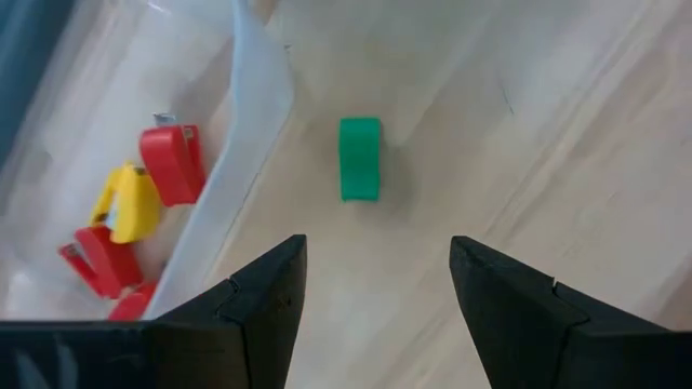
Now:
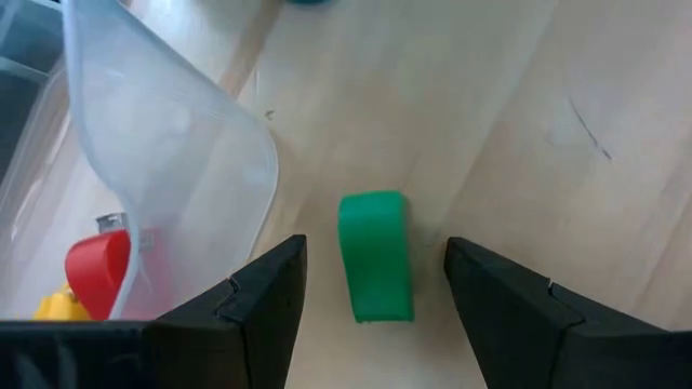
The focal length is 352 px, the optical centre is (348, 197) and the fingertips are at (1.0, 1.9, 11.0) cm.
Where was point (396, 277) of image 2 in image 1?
[371, 173]
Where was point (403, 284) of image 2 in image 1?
[376, 179]
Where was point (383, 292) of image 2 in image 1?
[364, 181]
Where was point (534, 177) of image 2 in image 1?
[468, 121]
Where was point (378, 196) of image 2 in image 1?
[367, 121]
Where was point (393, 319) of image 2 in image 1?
[366, 199]
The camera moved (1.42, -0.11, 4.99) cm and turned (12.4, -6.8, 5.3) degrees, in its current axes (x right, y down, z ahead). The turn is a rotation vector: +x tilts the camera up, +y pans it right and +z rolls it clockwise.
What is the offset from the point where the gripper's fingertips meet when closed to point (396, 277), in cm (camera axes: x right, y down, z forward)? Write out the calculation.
In image 1: (371, 173)
Lens distortion: small
With the camera's turn undone = (371, 173) rotated by (-12.4, 6.8, -5.3) degrees = (415, 246)
Shift in y = 246 − 277 = -31 px
Pixels from centre = 246 − 197 = 49 px
Depth = (focal length × move down − pixels from centre × move ahead) ÷ shift = (352 × (-0.11) − 49 × 4.99) ÷ (-31) = (-38.72 − 244.51) ÷ (-31) = -283.23 ÷ (-31) = 9.1 cm
Right of the camera = (x − centre x) × depth ÷ focal length = (396 − 348) × 9.1 ÷ 352 = 1.2 cm
Down from the camera = (y − centre y) × depth ÷ focal length = (277 − 197) × 9.1 ÷ 352 = 2.1 cm
From the fingertips = (right, down, depth) − fingertips = (1.2, 2.1, 9.1) − (1.0, 1.9, 11.0) = (0.2, 0.2, -1.9) cm
Would closing now pinch that exact spot? yes
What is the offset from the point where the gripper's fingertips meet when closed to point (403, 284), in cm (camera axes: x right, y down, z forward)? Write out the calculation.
In image 1: (376, 179)
Lens distortion: small, but the point shifts too little to triangulate reliably
Depth ≈ 9.0 cm
Right of the camera = (x − centre x) × depth ÷ focal length = (403 − 348) × 9.0 ÷ 352 = 1.4 cm
Down from the camera = (y − centre y) × depth ÷ focal length = (284 − 197) × 9.0 ÷ 352 = 2.2 cm
From the fingertips = (right, down, depth) − fingertips = (1.4, 2.2, 9.0) − (1.0, 1.9, 11.0) = (0.4, 0.3, -2.0) cm
Would closing now pinch that exact spot? yes
